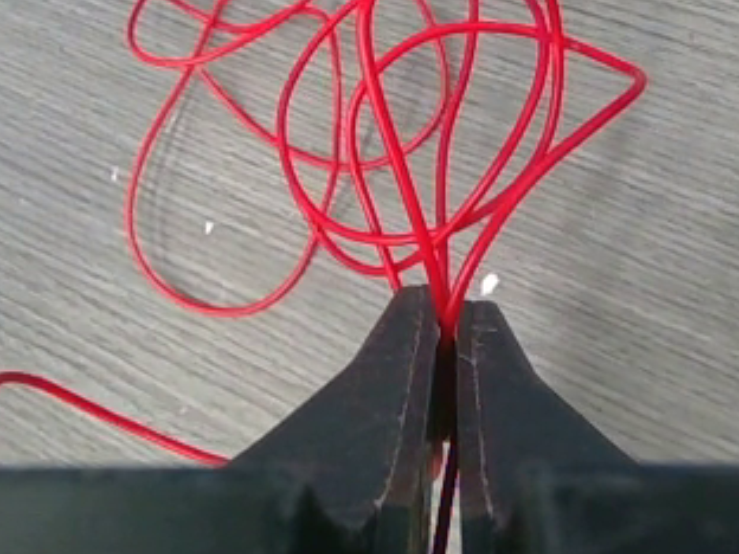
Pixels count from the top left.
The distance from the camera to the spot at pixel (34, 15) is 28.3cm.
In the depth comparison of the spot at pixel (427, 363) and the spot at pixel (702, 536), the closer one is the spot at pixel (702, 536).
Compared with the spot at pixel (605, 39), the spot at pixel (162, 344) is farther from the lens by 4.5cm.
